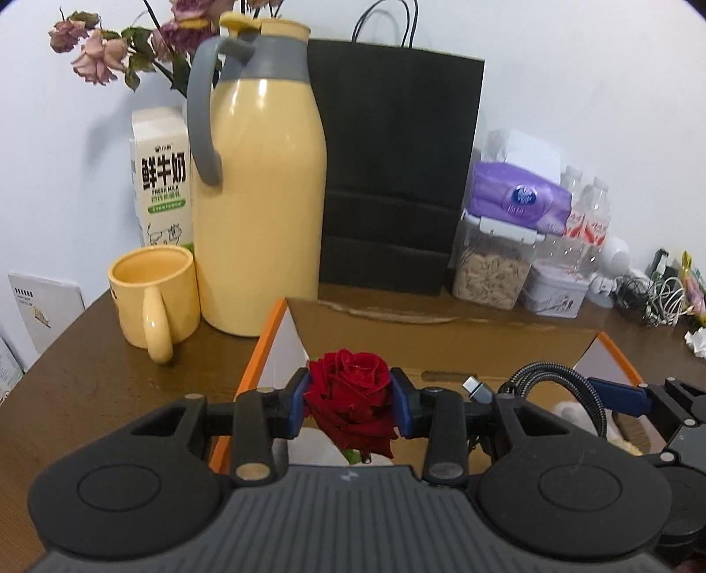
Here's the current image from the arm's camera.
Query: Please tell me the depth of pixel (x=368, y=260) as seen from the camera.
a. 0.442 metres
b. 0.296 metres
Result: a
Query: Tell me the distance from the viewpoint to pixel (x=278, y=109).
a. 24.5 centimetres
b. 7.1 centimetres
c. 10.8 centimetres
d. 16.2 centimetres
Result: a
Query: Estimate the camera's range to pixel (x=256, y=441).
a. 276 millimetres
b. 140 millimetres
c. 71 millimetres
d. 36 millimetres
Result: c
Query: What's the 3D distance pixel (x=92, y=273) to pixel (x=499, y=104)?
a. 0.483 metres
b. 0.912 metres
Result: b
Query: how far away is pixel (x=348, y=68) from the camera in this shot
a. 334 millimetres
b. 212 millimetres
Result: a
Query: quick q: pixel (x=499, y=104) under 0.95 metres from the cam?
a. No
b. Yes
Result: b
